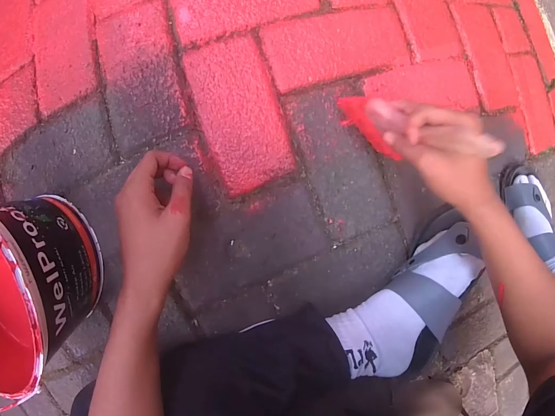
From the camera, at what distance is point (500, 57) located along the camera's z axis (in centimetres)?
44.6

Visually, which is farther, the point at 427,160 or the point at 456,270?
the point at 456,270

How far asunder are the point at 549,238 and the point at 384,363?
34.8 centimetres

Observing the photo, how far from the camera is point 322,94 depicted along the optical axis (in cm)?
41.4

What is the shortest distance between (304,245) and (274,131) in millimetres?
150

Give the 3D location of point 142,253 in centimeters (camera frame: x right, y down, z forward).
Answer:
(-12.2, 3.7, 27.5)

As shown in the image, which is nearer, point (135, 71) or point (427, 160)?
point (427, 160)

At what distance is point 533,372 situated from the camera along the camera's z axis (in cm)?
25.9

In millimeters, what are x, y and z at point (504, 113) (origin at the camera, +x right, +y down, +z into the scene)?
(380, -175, 457)

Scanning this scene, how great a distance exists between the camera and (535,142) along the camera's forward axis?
47.0cm

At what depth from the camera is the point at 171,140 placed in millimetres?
389

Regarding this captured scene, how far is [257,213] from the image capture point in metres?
0.413

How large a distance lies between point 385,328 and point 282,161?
24.0 cm

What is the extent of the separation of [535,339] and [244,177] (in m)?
0.387

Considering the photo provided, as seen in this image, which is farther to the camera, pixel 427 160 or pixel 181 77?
pixel 181 77

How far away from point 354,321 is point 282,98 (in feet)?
0.952

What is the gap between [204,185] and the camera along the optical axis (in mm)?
399

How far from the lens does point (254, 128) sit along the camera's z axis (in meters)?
0.402

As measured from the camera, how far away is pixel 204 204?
40.2 centimetres

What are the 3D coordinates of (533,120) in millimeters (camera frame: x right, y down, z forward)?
(464, -179, 466)

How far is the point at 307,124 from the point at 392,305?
0.819 ft
